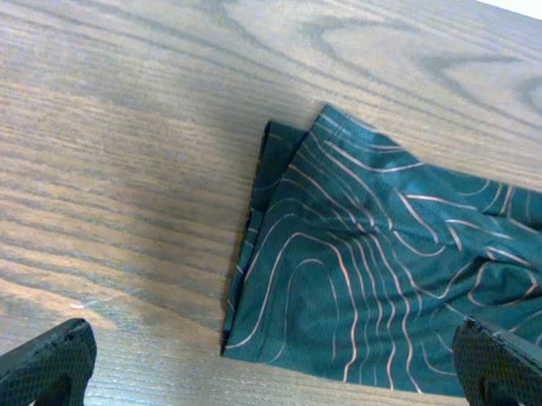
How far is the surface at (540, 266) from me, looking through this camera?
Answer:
About 0.261 meters
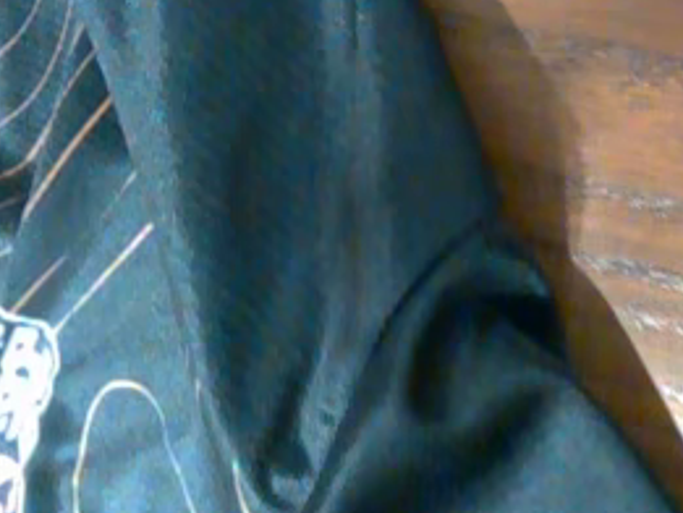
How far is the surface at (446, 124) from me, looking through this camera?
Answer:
About 0.129 meters
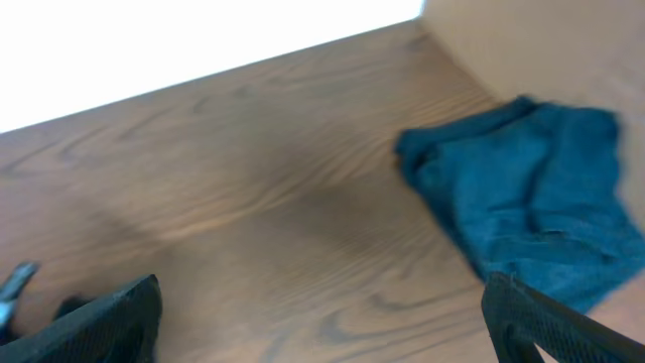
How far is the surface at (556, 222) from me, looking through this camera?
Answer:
About 0.420 meters
